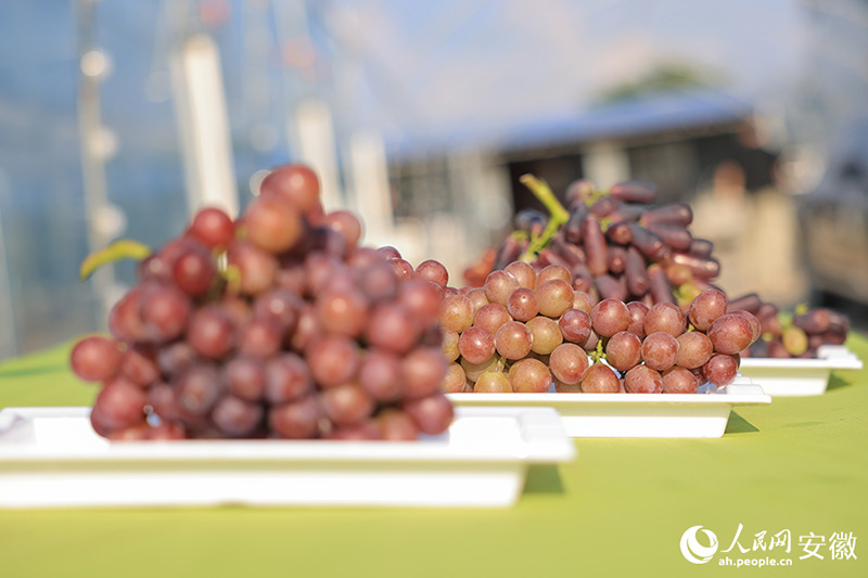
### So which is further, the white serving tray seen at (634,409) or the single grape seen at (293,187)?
The white serving tray lies farther out.

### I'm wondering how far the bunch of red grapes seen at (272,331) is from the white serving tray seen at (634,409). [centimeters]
I'd say 22.0 centimeters.

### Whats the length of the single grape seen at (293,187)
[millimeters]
Approximately 25 millimeters.

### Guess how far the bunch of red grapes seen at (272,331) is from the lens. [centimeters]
The bunch of red grapes seen at (272,331) sits about 41.3 centimeters away.

